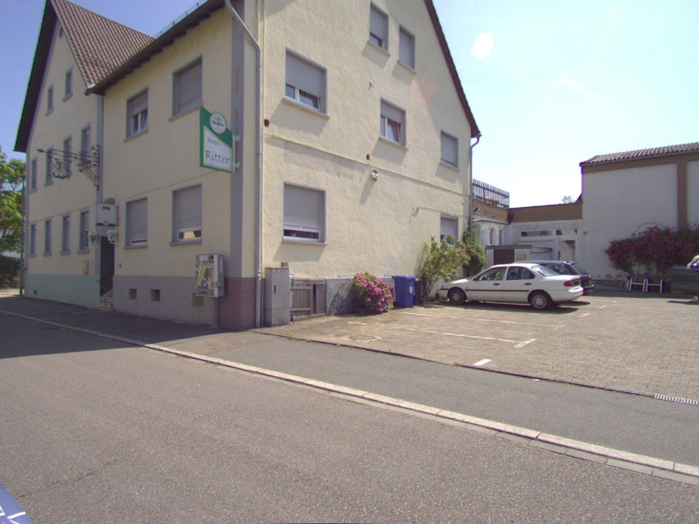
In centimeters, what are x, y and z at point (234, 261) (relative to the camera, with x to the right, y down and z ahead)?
(-284, -2, 1062)

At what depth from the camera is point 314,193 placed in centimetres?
1253

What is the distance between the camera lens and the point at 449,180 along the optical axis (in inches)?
739

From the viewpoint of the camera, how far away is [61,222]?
1916cm

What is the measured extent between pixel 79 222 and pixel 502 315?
16608 mm

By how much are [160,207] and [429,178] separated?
1011 cm

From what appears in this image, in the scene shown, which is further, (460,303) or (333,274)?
(460,303)

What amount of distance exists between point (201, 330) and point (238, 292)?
1.35 meters

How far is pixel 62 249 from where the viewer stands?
1899 cm

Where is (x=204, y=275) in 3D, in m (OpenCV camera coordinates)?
(-3.61, 0.34, 10.67)

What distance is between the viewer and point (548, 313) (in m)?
13.0

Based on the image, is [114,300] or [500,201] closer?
[114,300]

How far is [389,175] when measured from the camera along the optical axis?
1529 centimetres

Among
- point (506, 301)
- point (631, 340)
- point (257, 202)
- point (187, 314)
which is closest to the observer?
point (631, 340)

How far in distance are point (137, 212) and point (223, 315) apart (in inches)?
240

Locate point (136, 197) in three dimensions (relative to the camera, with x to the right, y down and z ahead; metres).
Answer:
(-7.07, -2.08, 14.14)

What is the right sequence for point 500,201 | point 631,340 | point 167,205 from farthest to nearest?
point 500,201
point 167,205
point 631,340

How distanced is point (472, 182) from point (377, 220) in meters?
7.56

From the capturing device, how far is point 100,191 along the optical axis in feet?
52.7

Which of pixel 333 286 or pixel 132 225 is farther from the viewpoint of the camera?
pixel 132 225

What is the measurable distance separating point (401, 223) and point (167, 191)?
313 inches

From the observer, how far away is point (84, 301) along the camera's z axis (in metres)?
16.9

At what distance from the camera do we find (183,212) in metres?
12.5
